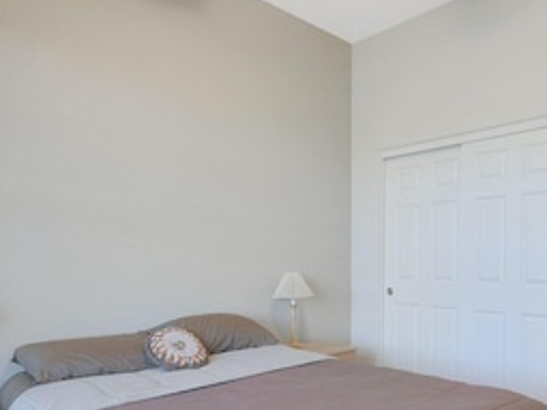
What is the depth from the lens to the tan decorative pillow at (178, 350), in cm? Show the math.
Edge pixels: (146, 350), (208, 350)
Physical size across the view ≈ 30.0 cm
Size in pixels = 208 − 146 = 62 px
Focal length ≈ 500 px
Depth = focal length × physical size ÷ size in pixels = 500 × 30.0 ÷ 62 = 241.9 cm
